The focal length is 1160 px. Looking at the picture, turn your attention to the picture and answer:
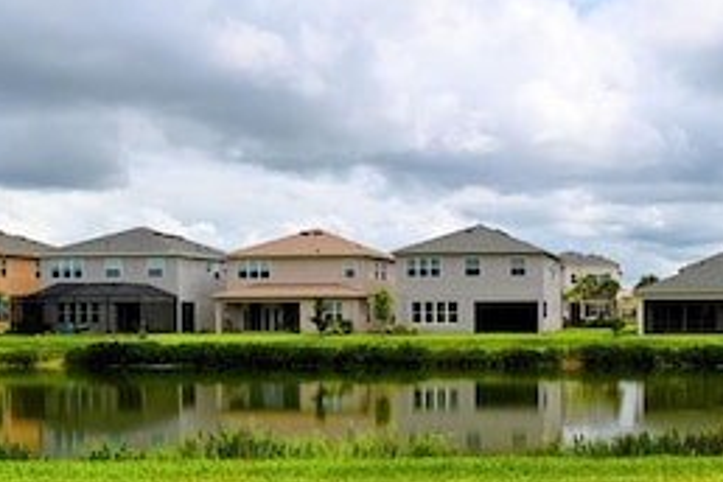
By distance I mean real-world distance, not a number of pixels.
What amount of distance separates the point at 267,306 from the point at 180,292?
6032 millimetres

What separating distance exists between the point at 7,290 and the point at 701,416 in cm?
5452

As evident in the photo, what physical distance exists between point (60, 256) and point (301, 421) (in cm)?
4603

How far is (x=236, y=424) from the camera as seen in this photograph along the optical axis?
100 ft

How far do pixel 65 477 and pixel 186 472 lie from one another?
1.60 meters

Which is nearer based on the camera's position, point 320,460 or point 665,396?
point 320,460

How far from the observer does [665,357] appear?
151 ft

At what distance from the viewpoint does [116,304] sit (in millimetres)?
70201

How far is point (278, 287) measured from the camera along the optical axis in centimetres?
6897

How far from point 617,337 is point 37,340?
27109mm

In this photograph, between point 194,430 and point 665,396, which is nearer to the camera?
point 194,430

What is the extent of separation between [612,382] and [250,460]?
24030 millimetres

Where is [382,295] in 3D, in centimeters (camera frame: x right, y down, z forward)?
(121, 301, 6360)

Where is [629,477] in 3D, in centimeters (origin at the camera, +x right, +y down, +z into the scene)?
(353, 314, 1488)

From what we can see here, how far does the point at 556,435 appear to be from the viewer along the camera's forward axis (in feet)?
82.6

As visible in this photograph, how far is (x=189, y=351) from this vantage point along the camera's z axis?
51527 mm

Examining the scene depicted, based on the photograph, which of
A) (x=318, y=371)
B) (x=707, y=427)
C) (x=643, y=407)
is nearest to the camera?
(x=707, y=427)

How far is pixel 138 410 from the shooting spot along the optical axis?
3410 cm

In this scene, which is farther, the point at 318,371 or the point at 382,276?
the point at 382,276

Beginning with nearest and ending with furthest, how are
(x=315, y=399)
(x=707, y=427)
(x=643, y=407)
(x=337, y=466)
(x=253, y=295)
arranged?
(x=337, y=466), (x=707, y=427), (x=643, y=407), (x=315, y=399), (x=253, y=295)

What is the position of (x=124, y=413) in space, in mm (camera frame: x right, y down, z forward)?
(-6417, 4820, 33280)

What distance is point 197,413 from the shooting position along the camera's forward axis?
33476 millimetres

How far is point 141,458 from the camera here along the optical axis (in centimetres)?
2095
